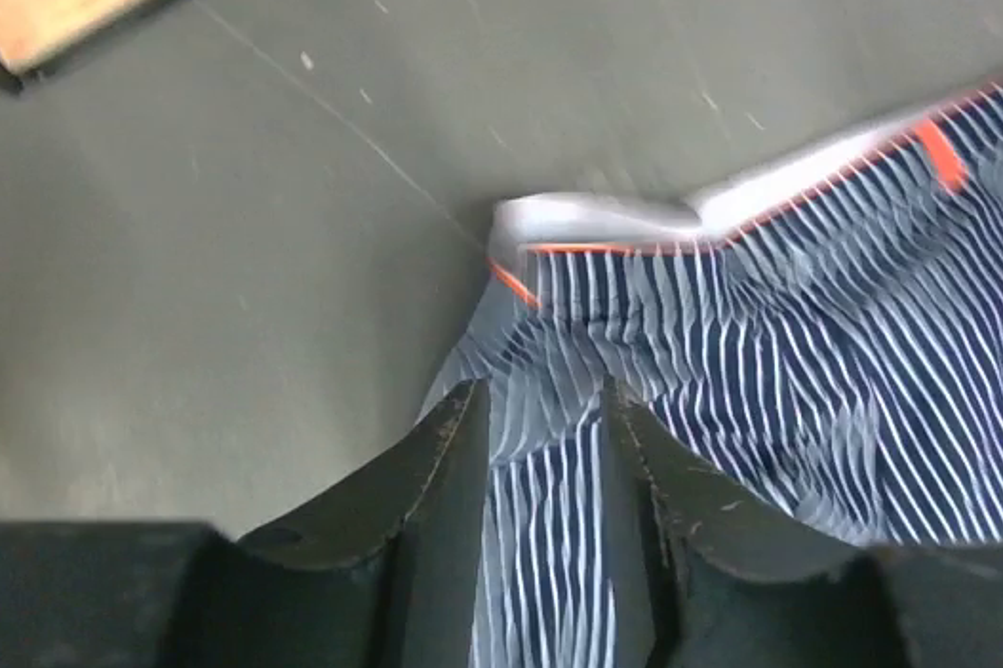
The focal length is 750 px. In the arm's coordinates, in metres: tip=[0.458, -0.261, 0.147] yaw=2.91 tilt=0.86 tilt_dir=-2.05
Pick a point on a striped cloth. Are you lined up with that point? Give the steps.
Striped cloth: pixel (889, 354)
Spot straight below the gripper: (456, 344)
Error right in the image ≈ 0.177 m
Error up in the image ≈ -0.011 m
Image right, in the arm's axes = (cos(yaw), sin(yaw)) = (cos(2.91), sin(2.91)) = (-0.973, 0.230)
Image up, in the arm's axes = (-sin(yaw), cos(yaw)) = (-0.230, -0.973)
Move = error right · image right + error up · image up = 0.177 · (-0.973, 0.230) + (-0.011) · (-0.230, -0.973) = (-0.170, 0.051) m
Goal = tip + move = (0.458, -0.261) + (-0.170, 0.051) = (0.288, -0.210) m
Distance to move = √((-0.170)² + 0.051²) = 0.177 m
Lined up (within 0.02 m)? 0.177 ≥ 0.02, so no
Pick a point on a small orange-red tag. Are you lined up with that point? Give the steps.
Small orange-red tag: pixel (948, 164)
Spot straight below the gripper: (456, 344)
Error right in the image ≈ 0.205 m
Error up in the image ≈ 0.068 m
Image right, in the arm's axes = (cos(yaw), sin(yaw)) = (cos(2.91), sin(2.91)) = (-0.973, 0.230)
Image up, in the arm's axes = (-sin(yaw), cos(yaw)) = (-0.230, -0.973)
Move = error right · image right + error up · image up = 0.205 · (-0.973, 0.230) + 0.068 · (-0.230, -0.973) = (-0.215, -0.019) m
Goal = tip + move = (0.458, -0.261) + (-0.215, -0.019) = (0.243, -0.280) m
Distance to move = √((-0.215)² + (-0.019)²) = 0.216 m
Lined up (within 0.02 m)? 0.216 ≥ 0.02, so no
